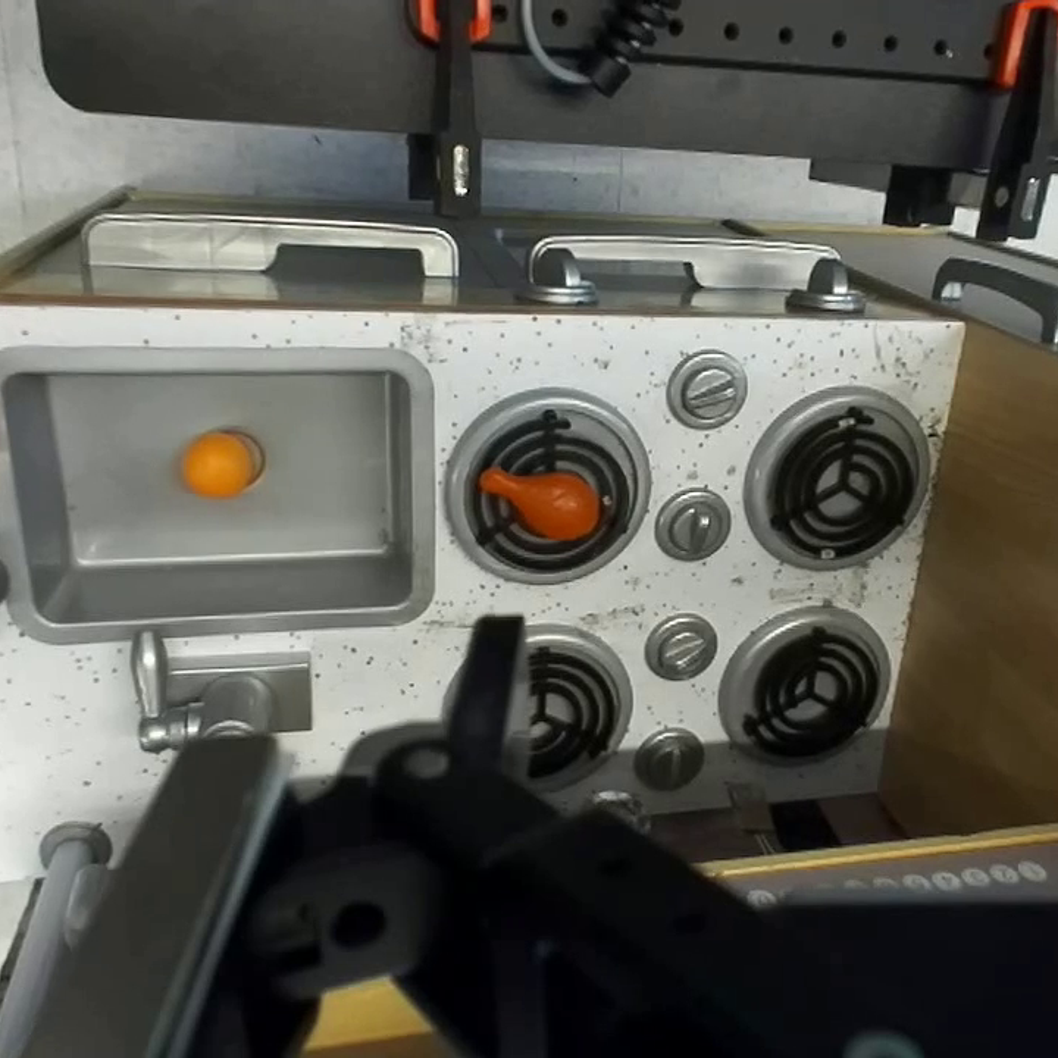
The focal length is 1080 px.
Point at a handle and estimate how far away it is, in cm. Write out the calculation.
Pixel: (130, 240)
Endpoints: (81, 237), (457, 250)
Apparent size = √((457 − 81)² + (250 − 237)²) = 376 px
Physical size ≈ 24.2 cm
Distance from the camera = focal length × physical size ÷ apparent size = 1080 × 24.2 ÷ 376 = 69.5 cm
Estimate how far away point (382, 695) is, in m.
0.703
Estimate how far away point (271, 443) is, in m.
0.684
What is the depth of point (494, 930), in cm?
9.5
